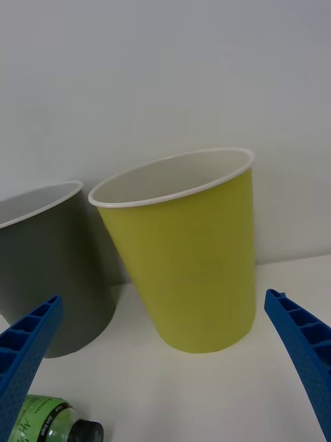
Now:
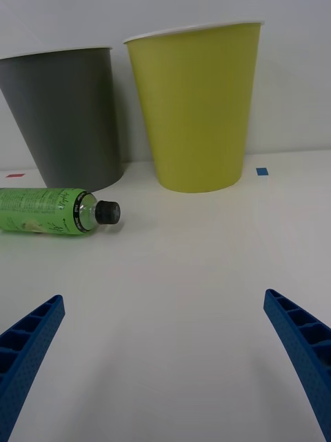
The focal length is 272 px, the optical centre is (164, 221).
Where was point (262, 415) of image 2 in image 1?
out of view
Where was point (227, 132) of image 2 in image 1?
[230, 286]
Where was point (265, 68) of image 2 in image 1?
[262, 176]
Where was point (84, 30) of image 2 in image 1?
[54, 164]
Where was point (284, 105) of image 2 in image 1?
[291, 210]
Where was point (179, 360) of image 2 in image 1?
out of view
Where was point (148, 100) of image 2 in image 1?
[127, 260]
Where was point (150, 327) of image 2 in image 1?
out of view
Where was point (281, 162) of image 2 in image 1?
[301, 279]
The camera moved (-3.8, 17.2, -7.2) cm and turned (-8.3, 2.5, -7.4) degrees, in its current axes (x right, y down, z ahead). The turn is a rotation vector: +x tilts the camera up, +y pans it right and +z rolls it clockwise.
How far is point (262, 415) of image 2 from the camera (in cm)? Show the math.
In image 1: out of view, so can't triangulate
Depth by eye: about 17.1 cm
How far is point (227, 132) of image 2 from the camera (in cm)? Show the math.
In image 1: (230, 286)
Lens distortion: small
Corrected for the turn = (230, 286) rotated by (8.3, -2.5, 7.4) degrees = (210, 252)
Parallax in y = 252 - 132 = 120 px
Pixels from centre = 252 - 221 = 31 px
Depth = (focal length * move down - pixels from centre * move ahead) / parallax = (272 * 17.2 - 31 * (-7.2)) / 120 = (4678.4 - (-223.2)) / 120 = 4901.6 / 120 = 40.8 cm
